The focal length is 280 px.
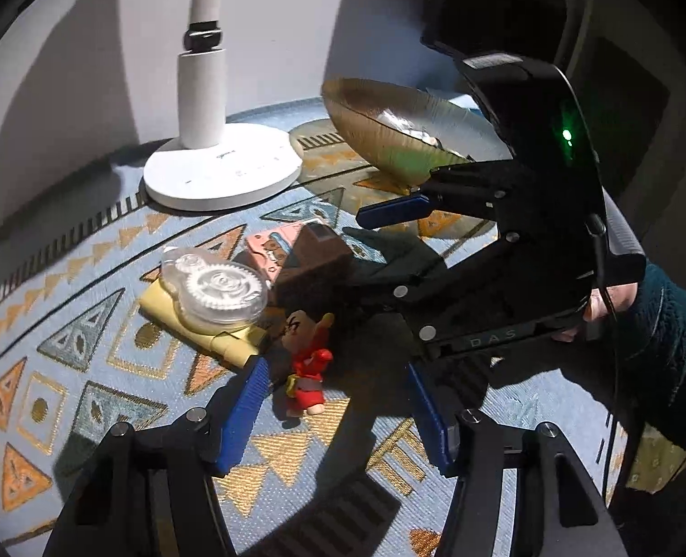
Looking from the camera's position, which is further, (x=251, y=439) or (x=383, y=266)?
(x=383, y=266)

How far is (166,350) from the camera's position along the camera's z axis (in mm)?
124

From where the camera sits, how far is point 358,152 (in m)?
0.24

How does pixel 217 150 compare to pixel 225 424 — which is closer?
pixel 225 424

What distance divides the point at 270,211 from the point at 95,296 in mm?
147

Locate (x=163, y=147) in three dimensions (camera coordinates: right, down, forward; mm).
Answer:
(-183, -139, 221)

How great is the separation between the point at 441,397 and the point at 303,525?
85mm

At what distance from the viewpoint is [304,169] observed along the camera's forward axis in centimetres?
25.8

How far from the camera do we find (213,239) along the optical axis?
0.589 ft

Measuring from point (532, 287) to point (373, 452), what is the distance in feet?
0.34

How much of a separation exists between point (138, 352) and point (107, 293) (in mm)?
54

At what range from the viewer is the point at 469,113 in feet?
1.11

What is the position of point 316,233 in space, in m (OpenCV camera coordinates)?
(-0.017, -0.028, 0.172)

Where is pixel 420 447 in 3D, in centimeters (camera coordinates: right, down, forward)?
(4.0, 8.6, 11.9)

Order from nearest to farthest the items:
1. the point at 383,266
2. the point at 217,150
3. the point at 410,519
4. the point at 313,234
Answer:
1. the point at 410,519
2. the point at 313,234
3. the point at 383,266
4. the point at 217,150

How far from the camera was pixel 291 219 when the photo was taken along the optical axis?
0.21 meters

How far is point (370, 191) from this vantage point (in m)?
0.25

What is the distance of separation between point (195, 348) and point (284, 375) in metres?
0.05

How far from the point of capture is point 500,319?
0.313ft

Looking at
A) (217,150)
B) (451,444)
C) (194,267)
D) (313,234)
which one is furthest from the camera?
(217,150)

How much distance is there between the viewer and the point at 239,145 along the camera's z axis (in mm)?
238

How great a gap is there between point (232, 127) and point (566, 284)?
1.063 ft

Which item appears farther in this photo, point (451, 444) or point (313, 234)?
point (313, 234)
